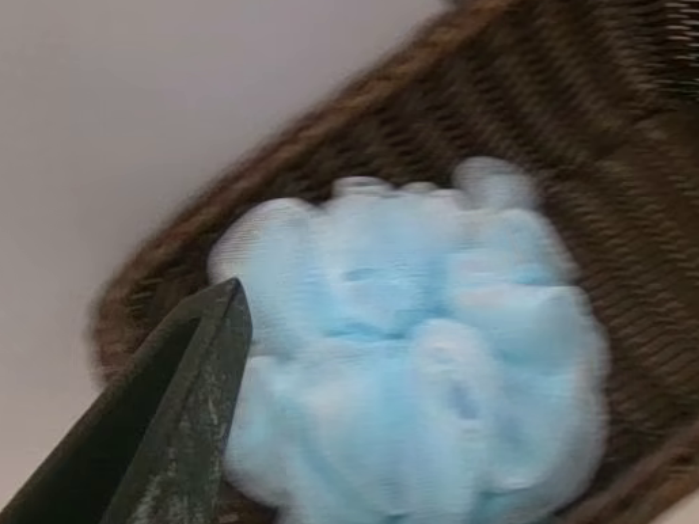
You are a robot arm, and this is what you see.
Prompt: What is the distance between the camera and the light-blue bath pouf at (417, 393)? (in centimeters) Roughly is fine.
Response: Approximately 26 cm

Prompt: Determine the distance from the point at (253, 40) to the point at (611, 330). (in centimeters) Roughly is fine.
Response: Approximately 18 cm

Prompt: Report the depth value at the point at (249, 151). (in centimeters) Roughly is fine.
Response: Approximately 36 cm

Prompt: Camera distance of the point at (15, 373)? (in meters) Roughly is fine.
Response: Approximately 0.39 m

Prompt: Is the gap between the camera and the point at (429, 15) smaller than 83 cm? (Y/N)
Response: Y

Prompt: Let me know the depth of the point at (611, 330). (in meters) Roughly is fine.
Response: Approximately 0.35 m

